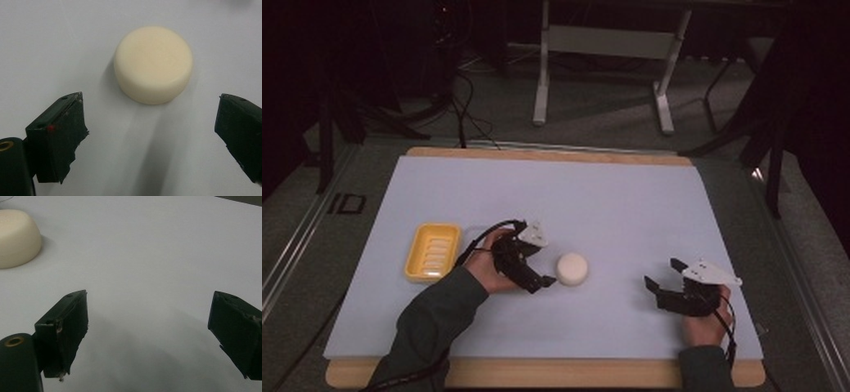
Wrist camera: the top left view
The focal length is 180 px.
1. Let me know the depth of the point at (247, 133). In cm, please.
7.4 centimetres
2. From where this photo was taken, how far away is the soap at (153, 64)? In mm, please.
138 millimetres
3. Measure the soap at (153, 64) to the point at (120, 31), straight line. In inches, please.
3.1 inches
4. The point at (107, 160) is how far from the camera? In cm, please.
14.6 centimetres
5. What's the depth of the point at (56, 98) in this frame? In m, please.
0.166 metres
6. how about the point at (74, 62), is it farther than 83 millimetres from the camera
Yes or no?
yes
